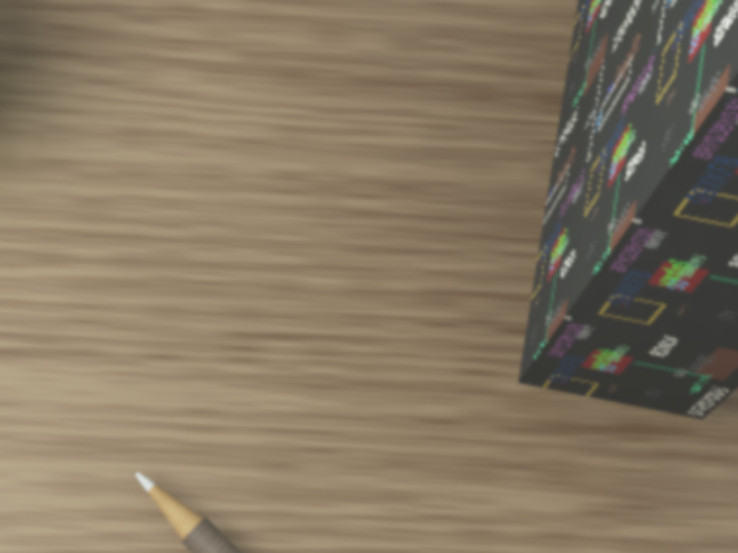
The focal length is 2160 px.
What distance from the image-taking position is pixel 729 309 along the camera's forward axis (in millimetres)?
544

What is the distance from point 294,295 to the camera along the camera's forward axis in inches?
25.10

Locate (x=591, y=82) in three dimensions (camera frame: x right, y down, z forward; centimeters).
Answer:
(6.2, -5.5, 61.0)

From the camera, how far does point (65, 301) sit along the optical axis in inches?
24.77

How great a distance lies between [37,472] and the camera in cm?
61.3

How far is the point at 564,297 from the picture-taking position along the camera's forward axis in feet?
1.900

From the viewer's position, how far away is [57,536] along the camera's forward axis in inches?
23.94

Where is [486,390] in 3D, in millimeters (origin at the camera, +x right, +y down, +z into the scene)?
(34, 34, 636)

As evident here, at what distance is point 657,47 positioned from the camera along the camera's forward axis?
1.680 feet

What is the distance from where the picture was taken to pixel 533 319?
24.86 inches

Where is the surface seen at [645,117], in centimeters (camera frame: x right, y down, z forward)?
(6.5, -3.7, 50.9)

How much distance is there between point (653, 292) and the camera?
0.541 meters
